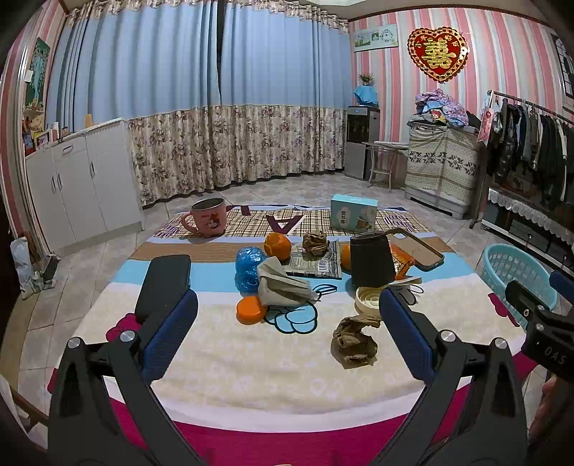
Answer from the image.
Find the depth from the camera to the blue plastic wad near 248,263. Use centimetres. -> The blue plastic wad near 248,263 sits about 33.0 centimetres away.
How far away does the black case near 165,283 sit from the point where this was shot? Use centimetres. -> The camera is 31.0 centimetres from the black case near 165,283.
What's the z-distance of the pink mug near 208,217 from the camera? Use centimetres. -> 45.2 centimetres or so.
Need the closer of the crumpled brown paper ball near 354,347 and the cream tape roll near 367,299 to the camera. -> Closer: the crumpled brown paper ball
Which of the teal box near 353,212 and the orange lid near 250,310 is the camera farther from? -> It would be the teal box.
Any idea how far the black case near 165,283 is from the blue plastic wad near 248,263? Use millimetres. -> approx 141 millimetres
